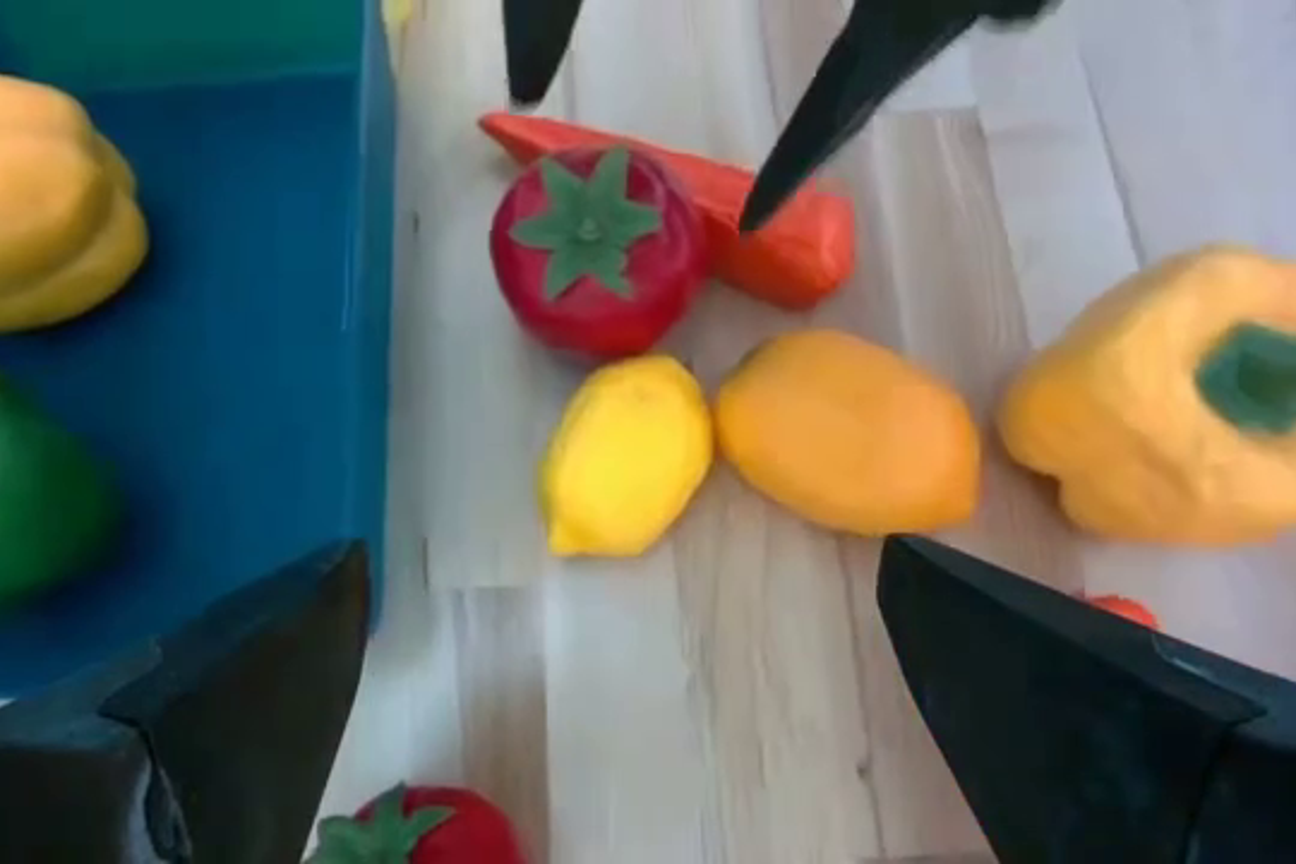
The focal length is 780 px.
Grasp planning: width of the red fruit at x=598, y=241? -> about 6.2 cm
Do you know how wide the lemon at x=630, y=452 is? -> about 4.9 cm
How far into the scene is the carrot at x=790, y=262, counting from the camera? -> about 25.8 cm
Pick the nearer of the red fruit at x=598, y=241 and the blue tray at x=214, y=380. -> the red fruit
